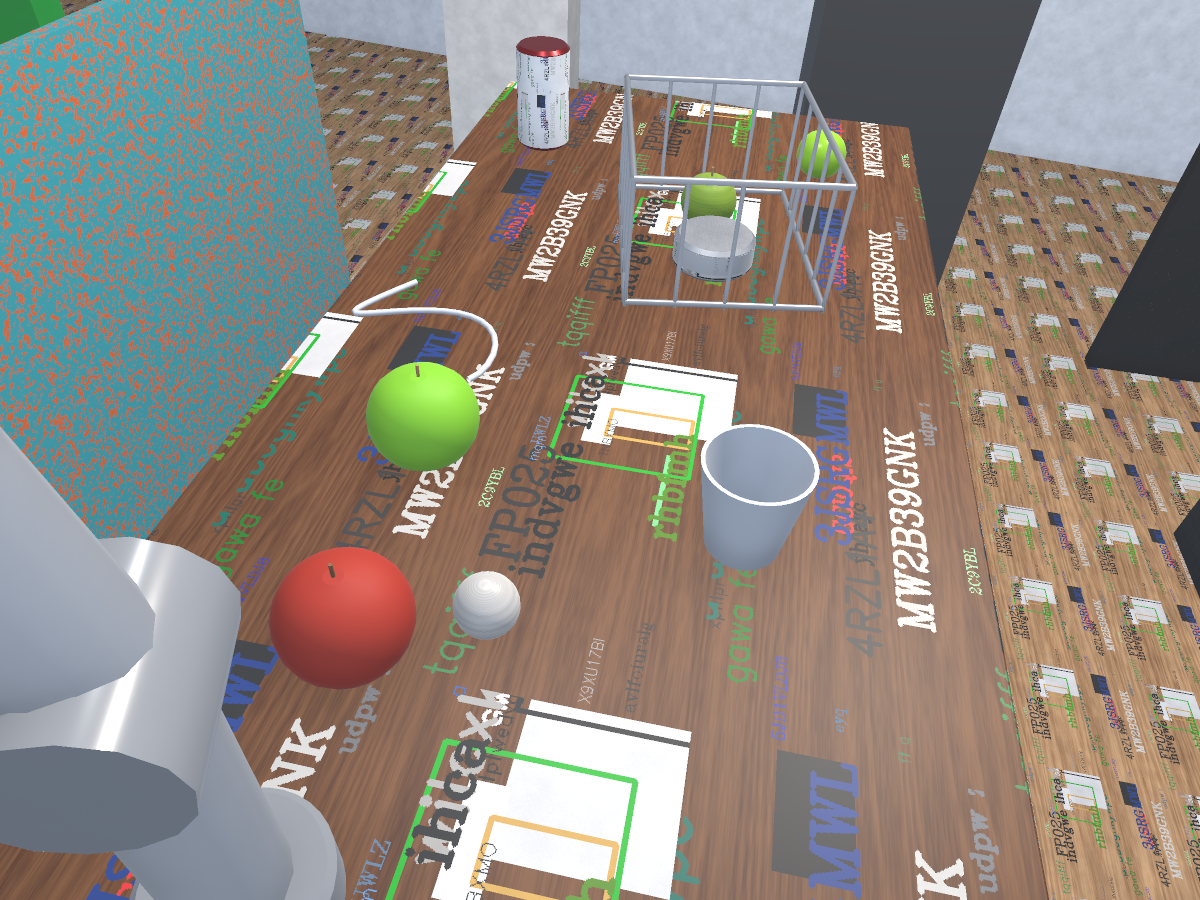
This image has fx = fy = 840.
[request] Between the ball at (x=486, y=605) and the can at (x=714, y=248), which is at greater depth?
[reply] can
[request] Please tell me the depth of the surface at (x=535, y=112) as seen from the camera. Answer in meters. A rough figure will do. Leave out the unit.
[reply] 1.06
[request] i need the depth for the surface at (x=790, y=878)
Answer in meters. A rough figure will do. Leave out the unit.
[reply] 0.44
[request] Check if the surface at (x=721, y=213) is closer to camera than the surface at (x=729, y=530).
[reply] no
[request] I need to know: is the surface at (x=105, y=528) nearer the camera than the surface at (x=424, y=397) is?
[reply] no
